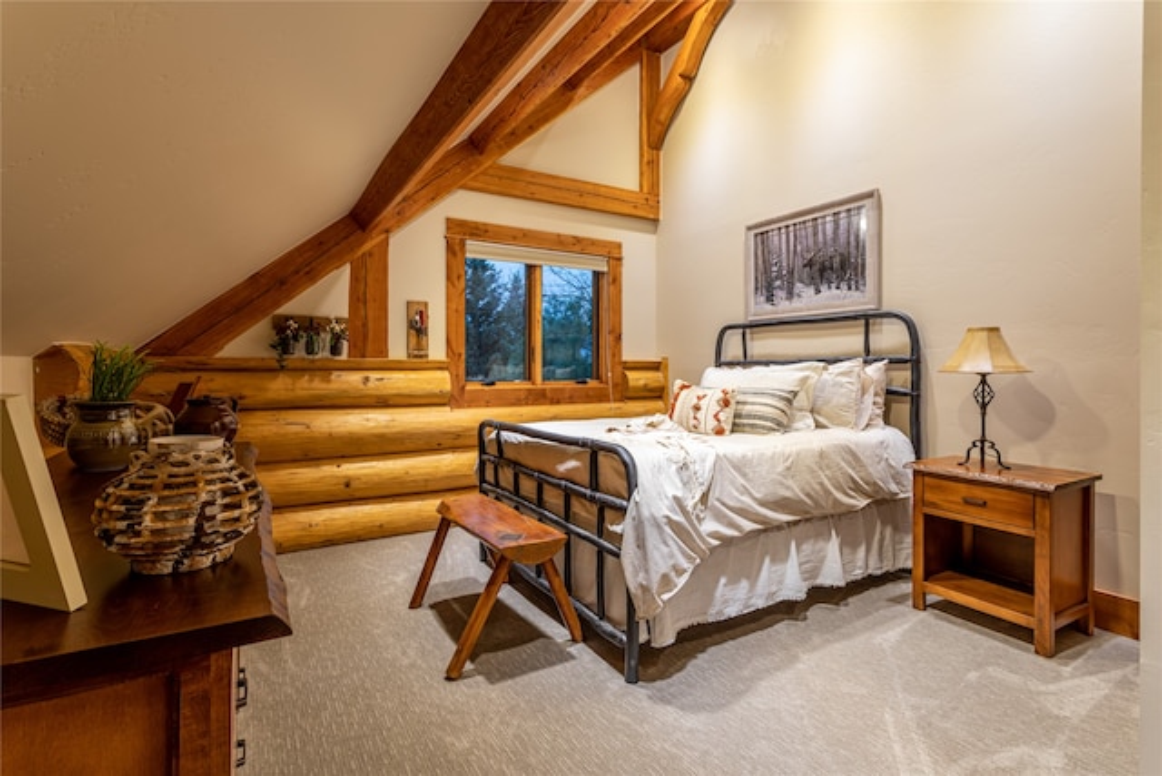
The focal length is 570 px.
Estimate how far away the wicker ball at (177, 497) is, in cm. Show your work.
Edges: (94, 504), (263, 504)
Physical span ~ 21.6 cm
Span in pixels = 263 - 94 = 169 px
Distance from the camera = focal length * physical span / span in pixels = 570 * 21.6 / 169 = 72.9 cm
